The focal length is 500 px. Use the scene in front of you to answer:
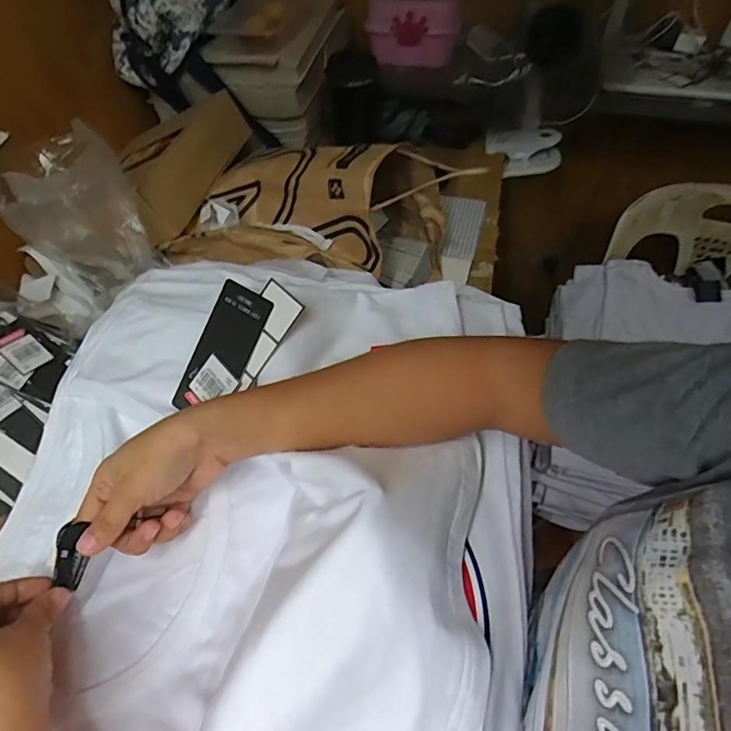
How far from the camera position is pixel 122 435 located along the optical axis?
0.378m

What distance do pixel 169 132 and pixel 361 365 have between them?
59.0cm

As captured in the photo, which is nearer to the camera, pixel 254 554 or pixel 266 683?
pixel 266 683

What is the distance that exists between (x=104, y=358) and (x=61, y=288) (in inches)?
12.13

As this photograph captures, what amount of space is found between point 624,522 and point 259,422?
0.715 ft

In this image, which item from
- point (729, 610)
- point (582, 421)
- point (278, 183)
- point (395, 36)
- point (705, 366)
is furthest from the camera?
point (395, 36)

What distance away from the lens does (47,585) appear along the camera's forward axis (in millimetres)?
298

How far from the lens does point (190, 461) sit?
31.4 cm

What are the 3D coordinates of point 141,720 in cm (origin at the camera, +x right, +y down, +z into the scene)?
(-12.2, 19.3, 27.2)

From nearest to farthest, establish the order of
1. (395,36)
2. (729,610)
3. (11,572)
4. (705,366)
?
1. (729,610)
2. (705,366)
3. (11,572)
4. (395,36)

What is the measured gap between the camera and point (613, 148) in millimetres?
918

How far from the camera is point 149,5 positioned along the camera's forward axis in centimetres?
69.6

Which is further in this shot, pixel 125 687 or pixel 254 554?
pixel 254 554

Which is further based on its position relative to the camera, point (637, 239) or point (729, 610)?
point (637, 239)

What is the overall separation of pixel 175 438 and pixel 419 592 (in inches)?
6.80

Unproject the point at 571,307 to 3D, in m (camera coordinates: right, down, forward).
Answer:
(0.401, -0.112, 0.970)

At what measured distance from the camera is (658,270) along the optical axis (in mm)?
1012

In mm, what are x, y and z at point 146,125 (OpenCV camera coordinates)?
(-377, -413, 861)

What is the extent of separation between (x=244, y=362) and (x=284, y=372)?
0.102 ft

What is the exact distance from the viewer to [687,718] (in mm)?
194

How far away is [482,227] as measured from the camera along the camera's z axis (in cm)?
75.2

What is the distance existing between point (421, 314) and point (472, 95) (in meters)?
0.632

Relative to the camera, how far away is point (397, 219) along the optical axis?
691 millimetres
